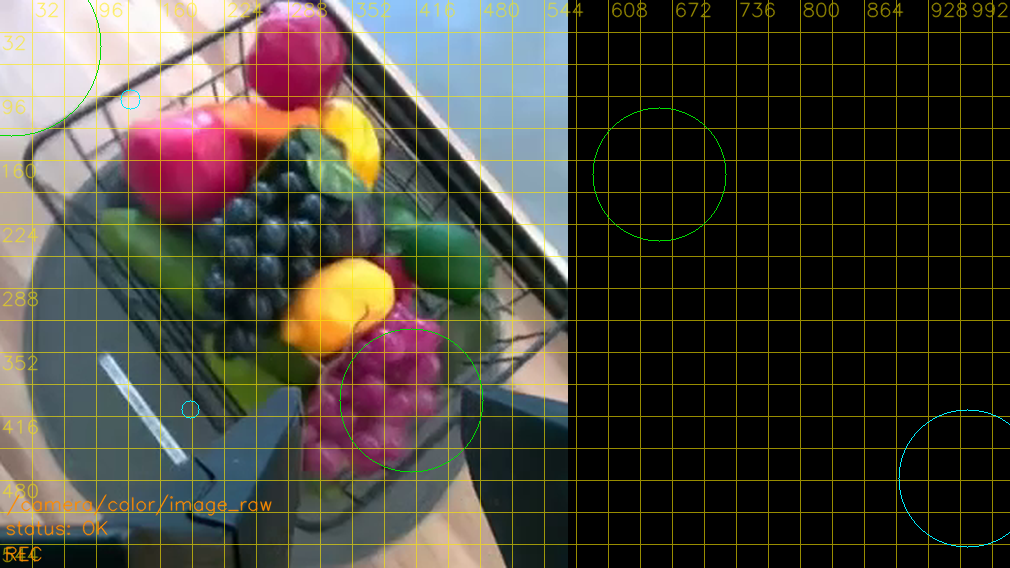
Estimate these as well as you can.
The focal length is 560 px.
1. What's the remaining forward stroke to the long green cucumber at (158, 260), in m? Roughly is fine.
0.22 metres.
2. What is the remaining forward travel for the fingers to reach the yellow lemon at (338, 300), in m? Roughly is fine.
0.20 metres.
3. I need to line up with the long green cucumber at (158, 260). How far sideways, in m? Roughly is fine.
0.11 metres left.
